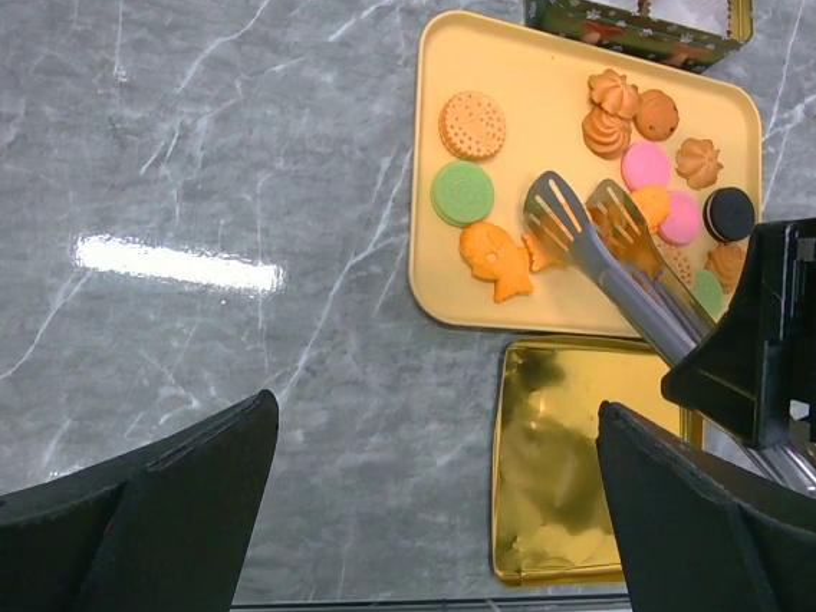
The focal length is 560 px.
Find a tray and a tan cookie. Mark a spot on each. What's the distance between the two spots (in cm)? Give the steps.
Tray: pixel (550, 516), depth: about 40.9 cm
Tan cookie: pixel (470, 124), depth: about 38.9 cm
Difference across the image: about 28.4 cm
Depth difference = 40.9 - 38.9 = 2.0 cm
Distance = sqrt(difference across the image^2 + depth difference^2) = sqrt(28.4^2 + 2.0^2) = 28.5 cm
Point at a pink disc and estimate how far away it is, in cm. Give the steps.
Location: (647, 164)
Edge pixels: (643, 142), (647, 185)
Span in pixels = sqrt((647 - 643)^2 + (185 - 142)^2) = 43 px
True span: about 3.5 cm
Distance = focal length * true span / span in pixels = 560 * 3.5 / 43 = 45.6 cm
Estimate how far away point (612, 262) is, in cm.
34.2
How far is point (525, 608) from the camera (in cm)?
40.2
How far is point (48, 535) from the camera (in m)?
0.067
